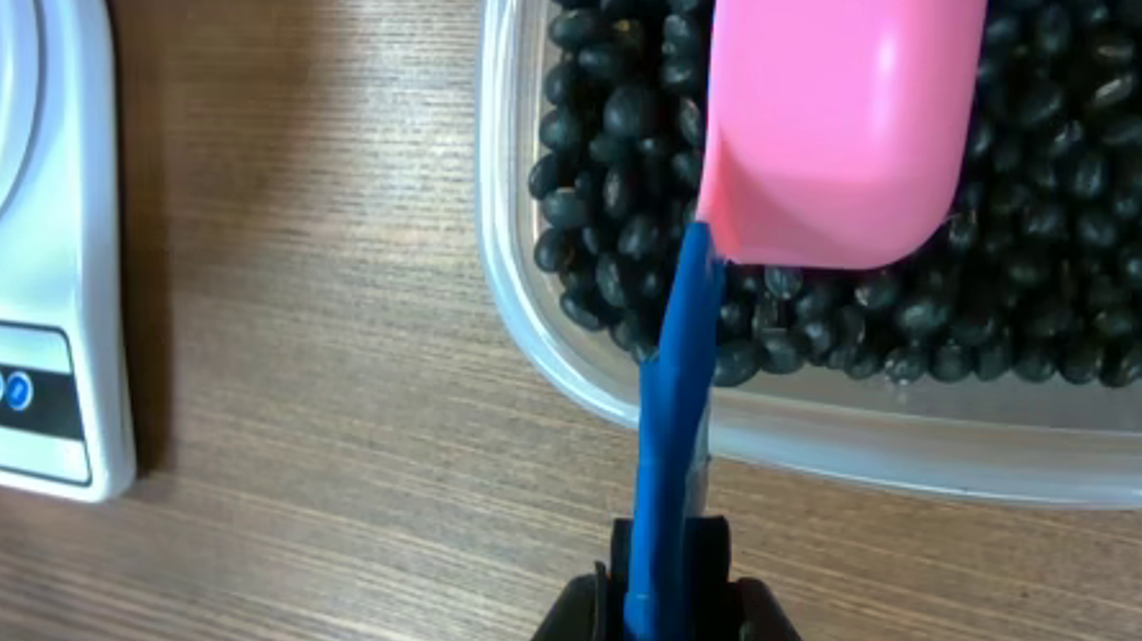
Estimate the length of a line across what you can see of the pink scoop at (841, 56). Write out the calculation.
Actual size ≈ 3.8 cm
Edges: (712, 46), (973, 68)
Size in pixels = √((973 − 712)² + (68 − 46)²) = 262 px
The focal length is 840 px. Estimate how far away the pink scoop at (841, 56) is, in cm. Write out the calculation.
Distance = focal length × actual size / size in pixels = 840 × 3.8 / 262 = 12.2 cm
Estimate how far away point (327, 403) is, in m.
0.262
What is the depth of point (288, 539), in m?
0.273
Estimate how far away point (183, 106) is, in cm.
26.8
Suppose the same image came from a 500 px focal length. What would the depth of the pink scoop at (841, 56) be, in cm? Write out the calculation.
Distance = focal length × actual size / size in pixels = 500 × 3.8 / 262 = 7.3 cm
